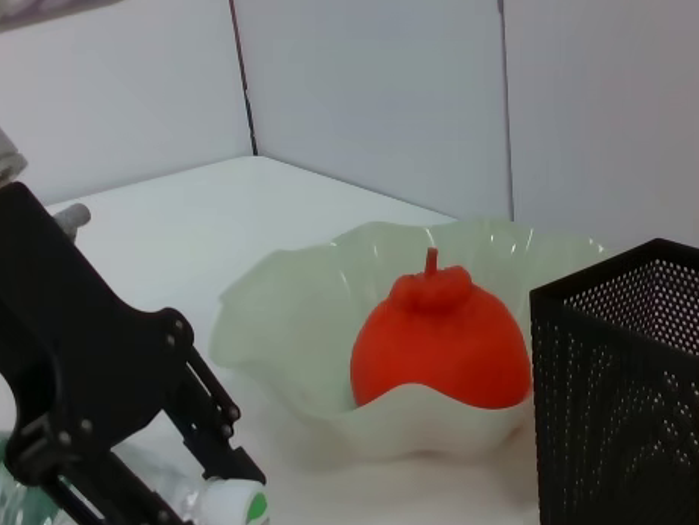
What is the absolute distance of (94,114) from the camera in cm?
89.2

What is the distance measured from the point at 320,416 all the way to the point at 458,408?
5.8cm

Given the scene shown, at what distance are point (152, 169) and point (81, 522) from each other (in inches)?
26.28

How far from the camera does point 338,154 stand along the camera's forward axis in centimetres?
84.6

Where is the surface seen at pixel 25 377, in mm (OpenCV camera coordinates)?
(-99, 35, 288)

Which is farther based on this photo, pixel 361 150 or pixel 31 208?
pixel 361 150

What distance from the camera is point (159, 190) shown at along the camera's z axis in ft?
2.945

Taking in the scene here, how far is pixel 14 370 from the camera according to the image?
289 millimetres

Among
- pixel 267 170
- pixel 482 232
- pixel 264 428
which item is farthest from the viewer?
pixel 267 170

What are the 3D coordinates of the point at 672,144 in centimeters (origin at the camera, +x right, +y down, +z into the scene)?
(18.8, -6.8, 52.8)

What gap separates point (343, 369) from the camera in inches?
19.78

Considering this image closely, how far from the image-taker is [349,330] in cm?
52.9

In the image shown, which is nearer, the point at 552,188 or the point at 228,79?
the point at 552,188

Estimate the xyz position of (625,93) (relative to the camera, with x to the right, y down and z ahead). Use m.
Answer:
(0.165, -0.101, 0.543)

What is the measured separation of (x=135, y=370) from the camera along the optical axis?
0.995ft

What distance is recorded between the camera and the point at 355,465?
43.3 cm

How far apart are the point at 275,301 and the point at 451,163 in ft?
0.822

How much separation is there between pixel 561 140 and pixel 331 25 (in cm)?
27.4

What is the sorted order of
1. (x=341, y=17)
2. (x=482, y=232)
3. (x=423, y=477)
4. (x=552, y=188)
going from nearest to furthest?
(x=423, y=477), (x=482, y=232), (x=552, y=188), (x=341, y=17)

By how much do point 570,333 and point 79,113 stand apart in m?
0.683

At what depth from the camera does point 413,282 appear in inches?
17.38

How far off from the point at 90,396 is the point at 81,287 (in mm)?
35

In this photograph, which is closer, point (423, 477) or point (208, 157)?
point (423, 477)
